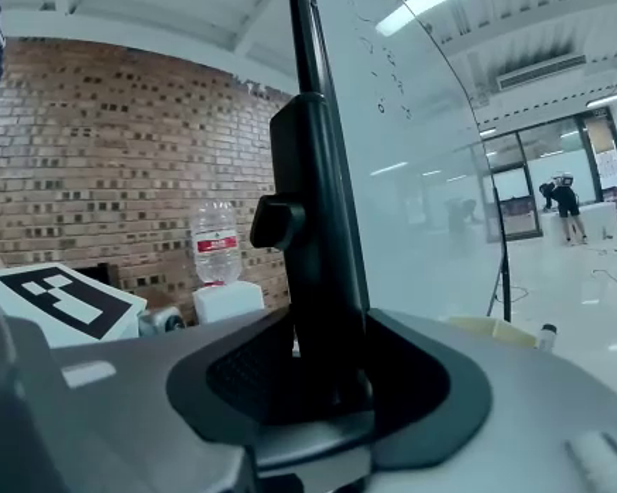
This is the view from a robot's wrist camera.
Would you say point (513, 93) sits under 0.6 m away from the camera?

no

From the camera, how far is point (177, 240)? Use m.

Approximately 1.01 m.

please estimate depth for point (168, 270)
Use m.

0.98 m or so.

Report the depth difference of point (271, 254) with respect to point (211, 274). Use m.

Estimated 0.46 m.

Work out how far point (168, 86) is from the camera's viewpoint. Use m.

Depth: 0.90 m.

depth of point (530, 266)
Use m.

1.81 m from the camera.

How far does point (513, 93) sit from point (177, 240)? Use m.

Best guess: 3.45 m.

